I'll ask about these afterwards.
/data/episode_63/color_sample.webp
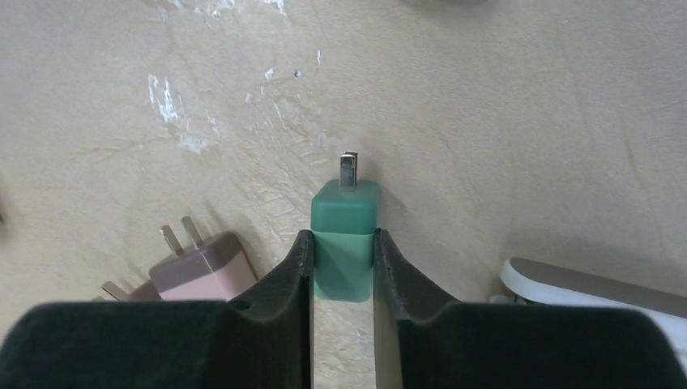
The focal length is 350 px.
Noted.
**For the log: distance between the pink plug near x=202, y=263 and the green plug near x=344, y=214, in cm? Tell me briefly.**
About 8.1 cm.

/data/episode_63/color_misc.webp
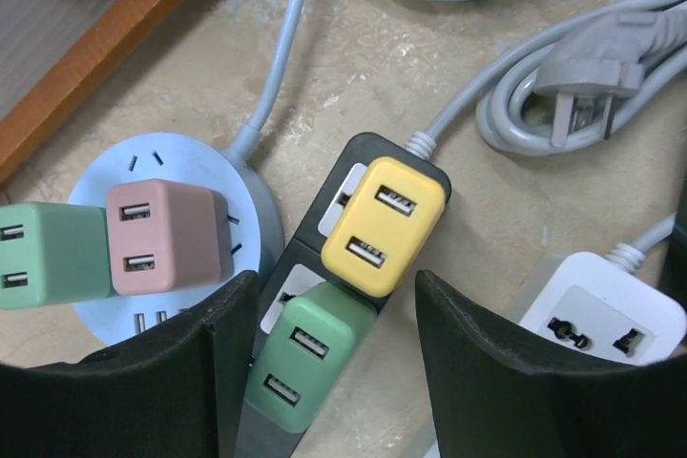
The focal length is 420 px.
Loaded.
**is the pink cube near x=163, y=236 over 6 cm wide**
no

